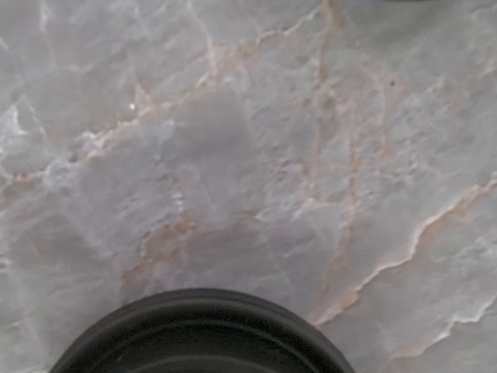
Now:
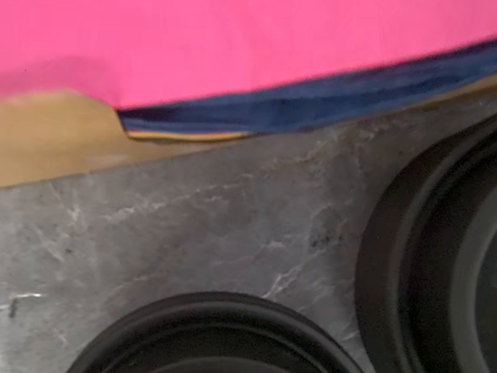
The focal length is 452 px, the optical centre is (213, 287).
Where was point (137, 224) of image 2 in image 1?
out of view
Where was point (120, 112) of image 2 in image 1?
out of view
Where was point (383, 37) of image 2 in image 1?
out of view
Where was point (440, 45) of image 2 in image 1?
out of view
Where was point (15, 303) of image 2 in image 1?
out of view
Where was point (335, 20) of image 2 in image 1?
out of view
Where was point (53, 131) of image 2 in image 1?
out of view
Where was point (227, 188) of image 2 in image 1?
out of view
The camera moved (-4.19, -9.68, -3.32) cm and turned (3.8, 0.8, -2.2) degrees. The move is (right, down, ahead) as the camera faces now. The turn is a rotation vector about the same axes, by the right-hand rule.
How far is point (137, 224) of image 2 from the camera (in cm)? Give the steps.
Same point in image 1: out of view, so can't triangulate
Estimated depth ~ 13.3 cm
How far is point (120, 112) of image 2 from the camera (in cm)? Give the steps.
Same point in image 1: out of view, so can't triangulate
Estimated depth ~ 8.9 cm
